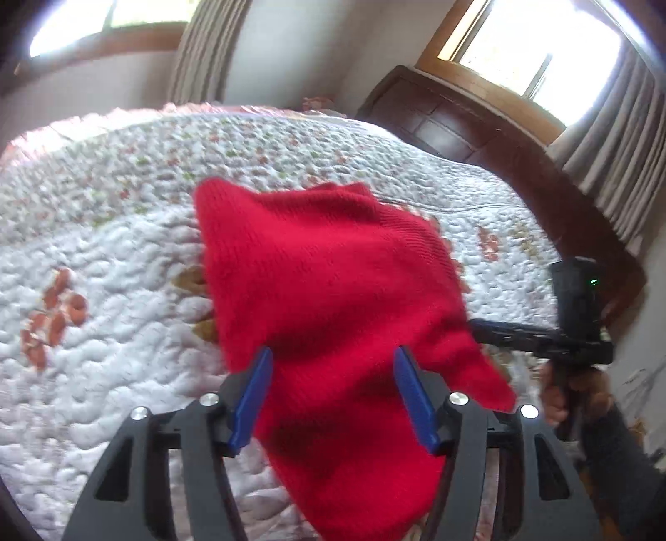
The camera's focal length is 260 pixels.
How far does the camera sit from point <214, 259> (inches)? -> Approximately 5.8 in.
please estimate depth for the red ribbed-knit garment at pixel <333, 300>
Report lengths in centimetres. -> 14.8 cm, roughly.
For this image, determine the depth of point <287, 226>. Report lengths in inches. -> Approximately 7.4 in.
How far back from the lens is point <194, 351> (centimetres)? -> Somewhere near 13.3 cm.
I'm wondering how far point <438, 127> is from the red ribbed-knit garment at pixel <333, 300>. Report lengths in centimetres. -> Somewhere around 135.1 cm.
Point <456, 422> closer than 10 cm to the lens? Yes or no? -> Yes.
